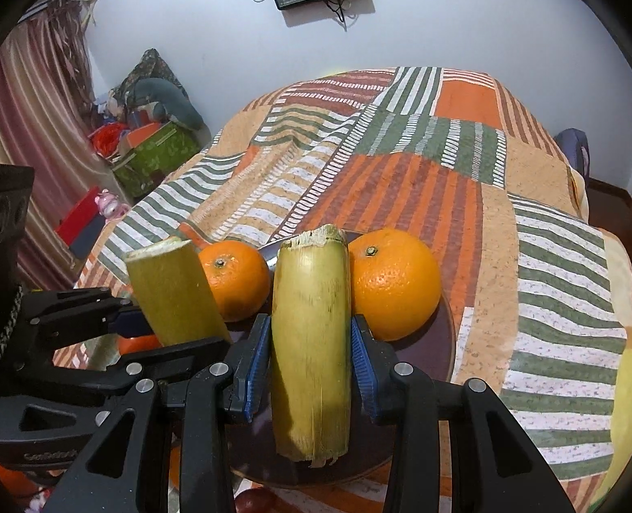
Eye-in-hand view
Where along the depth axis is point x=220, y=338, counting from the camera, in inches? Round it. 4 inches
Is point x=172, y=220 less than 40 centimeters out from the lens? yes
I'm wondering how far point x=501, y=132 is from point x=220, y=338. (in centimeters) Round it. 40 centimeters
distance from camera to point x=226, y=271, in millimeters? 166 millimeters
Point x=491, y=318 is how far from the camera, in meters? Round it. 0.13 meters
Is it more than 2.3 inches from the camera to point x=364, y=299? yes
